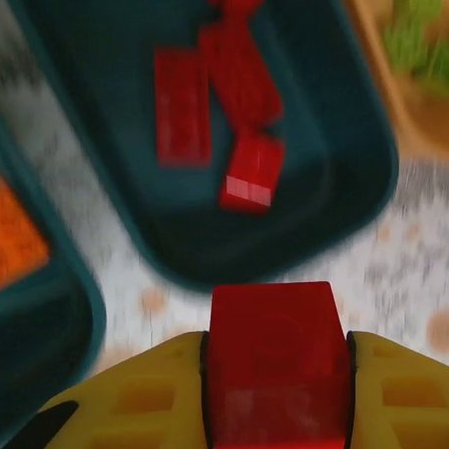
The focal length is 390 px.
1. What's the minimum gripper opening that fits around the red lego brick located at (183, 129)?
around 3.1 centimeters
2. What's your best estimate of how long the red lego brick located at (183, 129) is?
around 7.1 centimeters
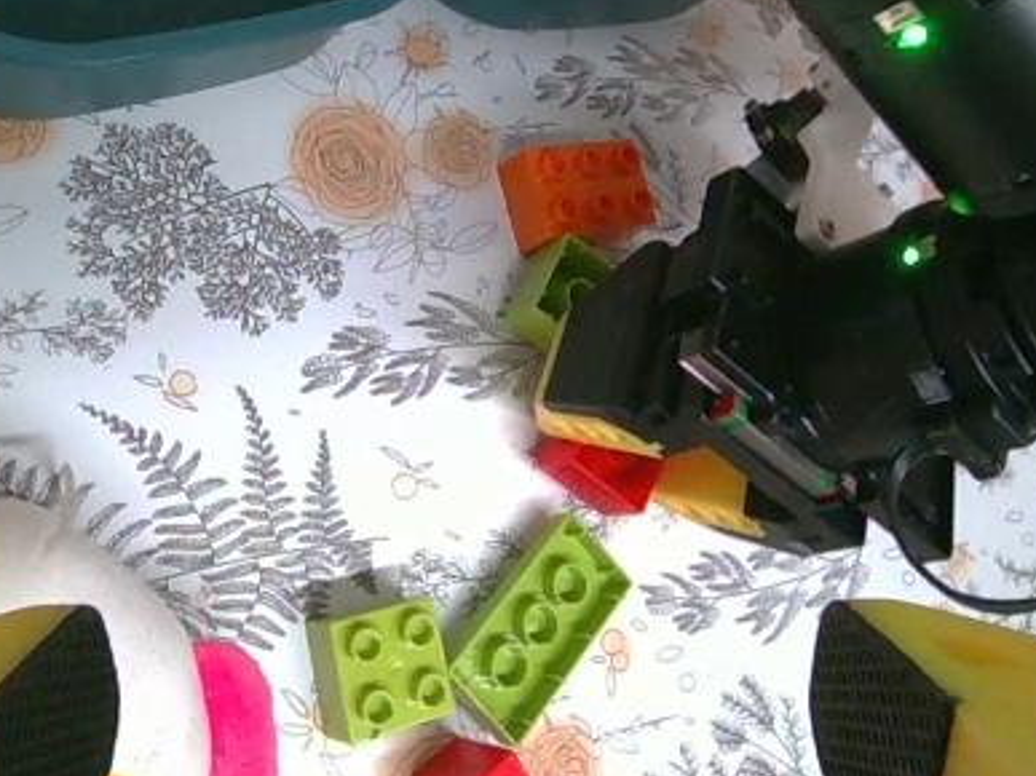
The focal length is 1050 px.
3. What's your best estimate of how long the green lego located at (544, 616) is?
around 6.3 centimeters
